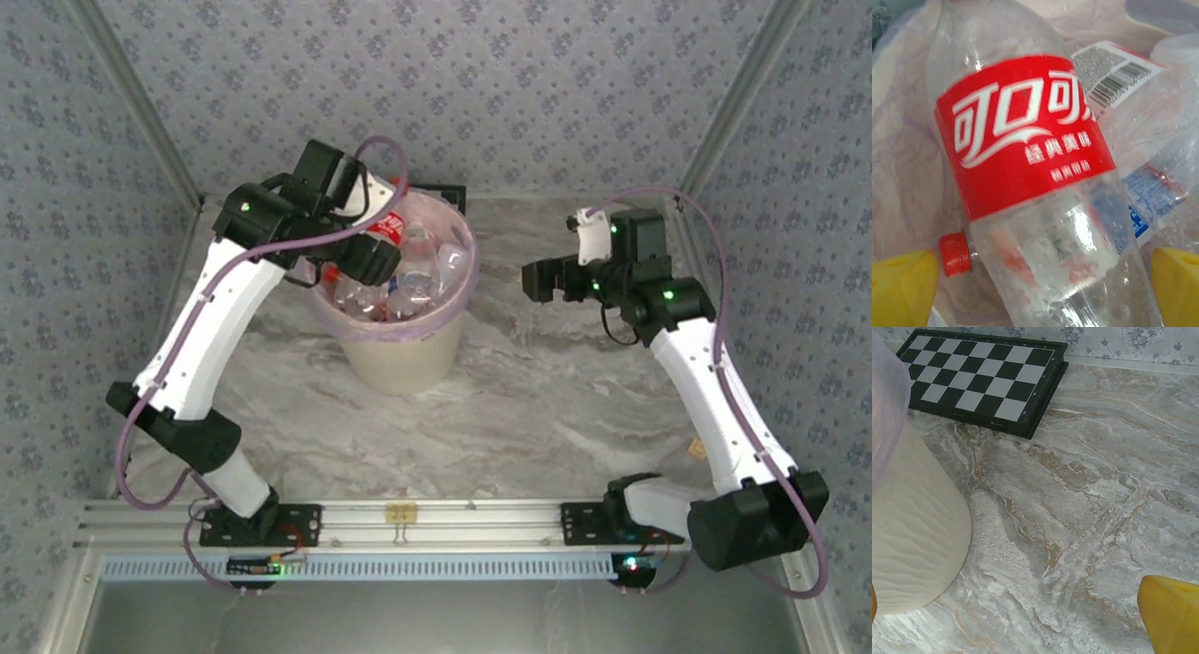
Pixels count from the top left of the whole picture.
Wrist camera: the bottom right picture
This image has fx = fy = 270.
Input: Going 300 mm along the direction the fingers point: short of the chessboard at pixel (983,380) still? Reply YES or NO.
Output: YES
Input: Which way is the chessboard at pixel (983,380) from the gripper, left or right? Reply in plain English.
Output: Pretty sure it's left.
